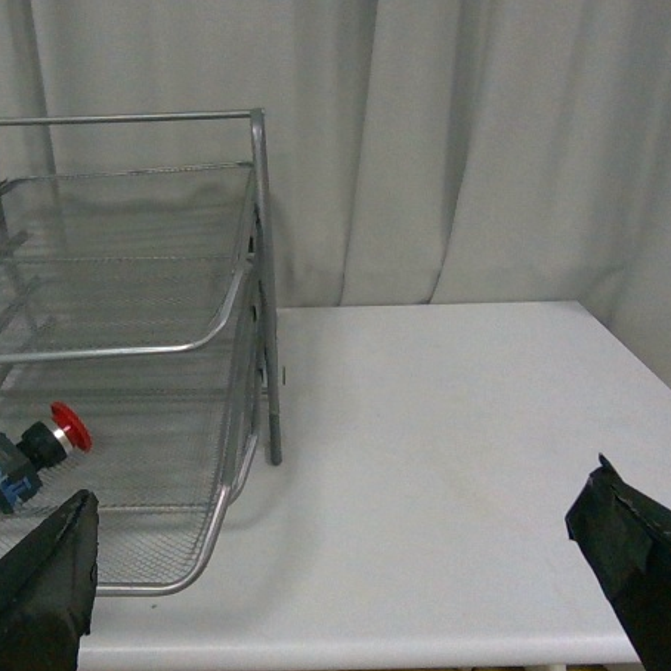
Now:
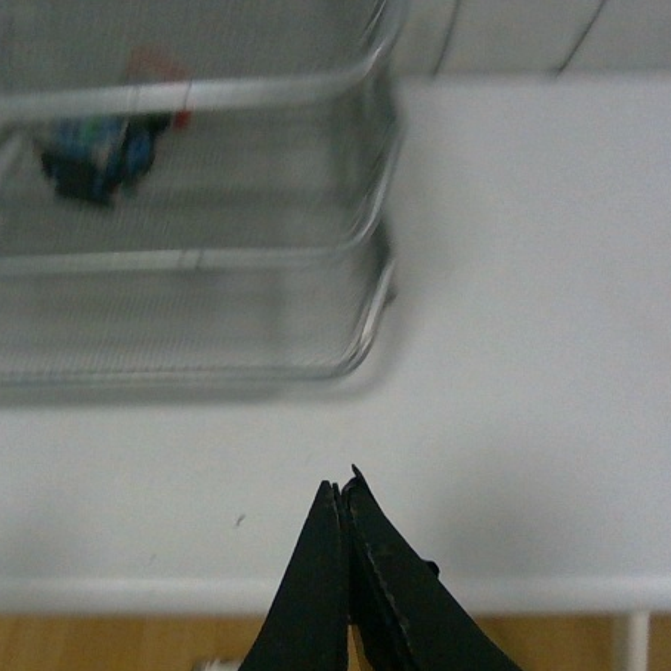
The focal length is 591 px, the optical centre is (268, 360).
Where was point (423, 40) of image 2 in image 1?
[325, 283]
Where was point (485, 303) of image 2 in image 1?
[344, 465]
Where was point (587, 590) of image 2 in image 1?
[379, 651]
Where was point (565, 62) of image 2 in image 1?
[429, 297]
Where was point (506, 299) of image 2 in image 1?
[359, 462]
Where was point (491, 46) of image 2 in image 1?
[374, 287]
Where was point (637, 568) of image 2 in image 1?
[414, 637]
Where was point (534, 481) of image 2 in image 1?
[356, 582]
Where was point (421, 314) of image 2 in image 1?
[299, 472]
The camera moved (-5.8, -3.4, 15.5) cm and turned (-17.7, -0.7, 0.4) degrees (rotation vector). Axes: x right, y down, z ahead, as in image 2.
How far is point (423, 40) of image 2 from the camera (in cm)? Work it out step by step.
Match in image 1: (325, 283)
Lens distortion: small
Without the rotation = (325, 283) rotated by (17.7, 0.7, -0.4) degrees = (337, 82)
Shift in x = 337 − 423 = -86 px
Pixels from centre = 337 − 268 = 69 px
Depth = (focal length × move right − pixels from centre × move ahead) ÷ shift = (591 × (-5.8) − 69 × 15.5) ÷ (-86) = (-3427.8 − 1069.5) ÷ (-86) = -4497.3 ÷ (-86) = 52.3 cm
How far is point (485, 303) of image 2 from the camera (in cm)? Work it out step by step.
Match in image 1: (344, 465)
Lens distortion: small
Without the rotation = (344, 465) rotated by (17.7, 0.7, -0.4) degrees = (351, 280)
Shift in x = 351 − 485 = -134 px
Pixels from centre = 351 − 268 = 83 px
Depth = (focal length × move right − pixels from centre × move ahead) ÷ shift = (591 × (-5.8) − 83 × 15.5) ÷ (-134) = (-3427.8 − 1286.5) ÷ (-134) = -4714.3 ÷ (-134) = 35.2 cm
